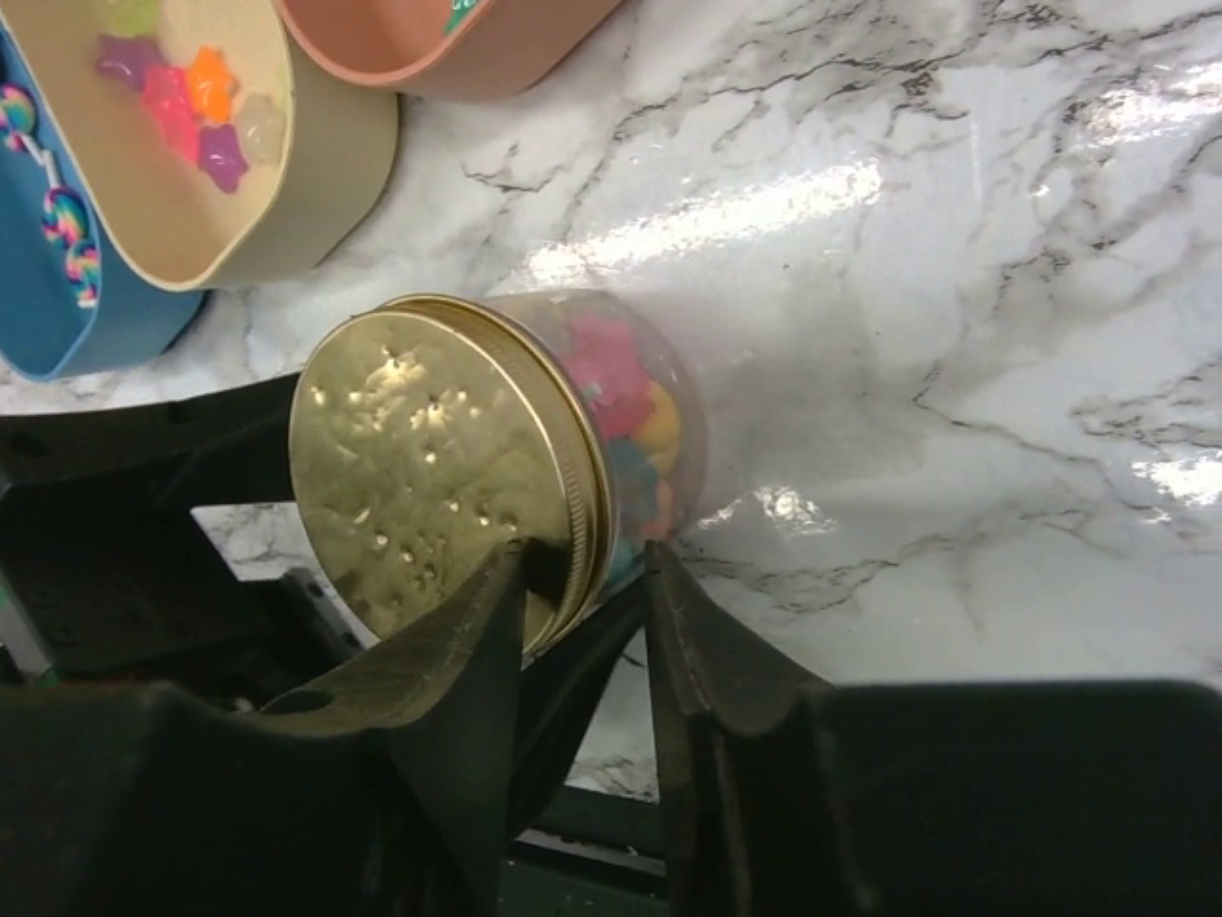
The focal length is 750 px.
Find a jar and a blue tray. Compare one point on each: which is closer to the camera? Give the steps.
Jar: pixel (461, 428), depth ≈ 15.0 cm
Blue tray: pixel (52, 339), depth ≈ 29.9 cm
Comparison: 15.0 < 29.9
Answer: jar
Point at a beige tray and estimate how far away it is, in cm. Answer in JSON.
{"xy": [188, 237], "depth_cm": 24.7}
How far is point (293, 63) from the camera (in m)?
0.179
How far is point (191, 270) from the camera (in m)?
0.235
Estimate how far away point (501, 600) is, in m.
0.110
